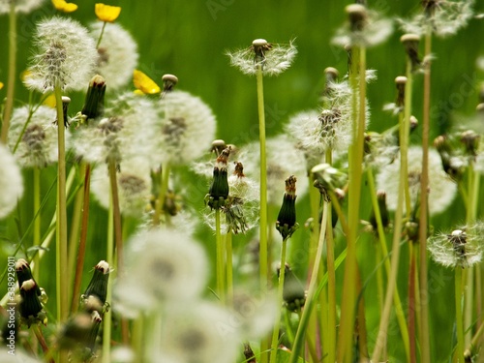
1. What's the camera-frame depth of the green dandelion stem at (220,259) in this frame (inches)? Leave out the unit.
26.4
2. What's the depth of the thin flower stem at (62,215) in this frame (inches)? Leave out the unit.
23.7
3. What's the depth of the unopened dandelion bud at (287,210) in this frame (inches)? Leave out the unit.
25.9
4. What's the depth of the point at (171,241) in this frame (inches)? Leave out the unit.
17.3
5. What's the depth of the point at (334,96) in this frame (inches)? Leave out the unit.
27.0
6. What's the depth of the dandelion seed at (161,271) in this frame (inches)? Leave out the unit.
16.8
